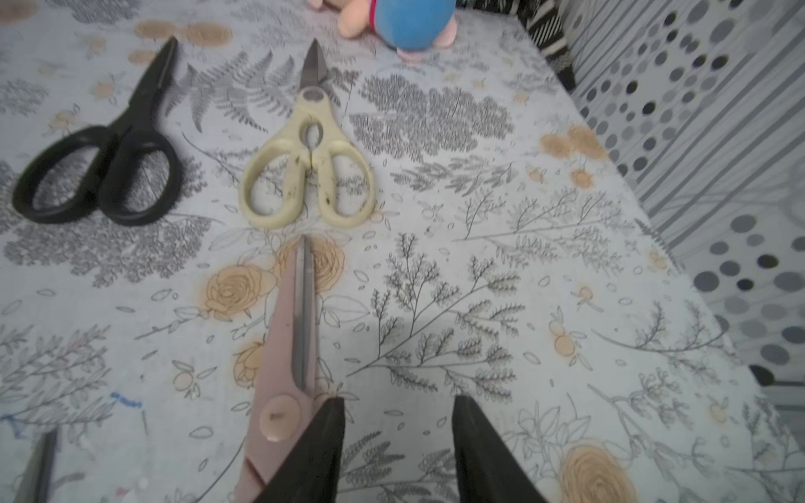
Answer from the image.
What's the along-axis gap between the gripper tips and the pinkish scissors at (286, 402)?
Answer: 0.020 metres
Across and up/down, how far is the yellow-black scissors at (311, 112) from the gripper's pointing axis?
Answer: 0.067 metres to the left, then 0.080 metres up
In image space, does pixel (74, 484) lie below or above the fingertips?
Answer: below
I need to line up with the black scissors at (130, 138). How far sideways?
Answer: 0.169 metres to the left
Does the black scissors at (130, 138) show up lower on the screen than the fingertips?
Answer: no
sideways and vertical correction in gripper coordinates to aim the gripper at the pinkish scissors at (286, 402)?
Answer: 0.050 metres to the left, then 0.022 metres down
